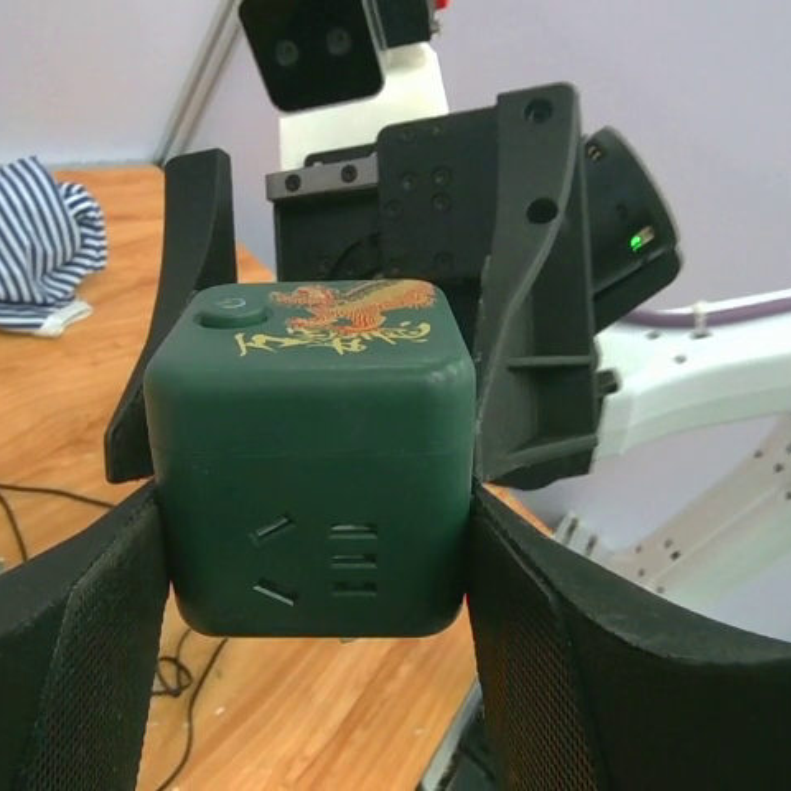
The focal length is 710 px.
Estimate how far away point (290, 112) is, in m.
0.244
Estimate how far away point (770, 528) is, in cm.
43.8
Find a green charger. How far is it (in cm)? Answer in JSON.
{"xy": [308, 388], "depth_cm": 11.5}
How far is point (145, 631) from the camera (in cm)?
11.6
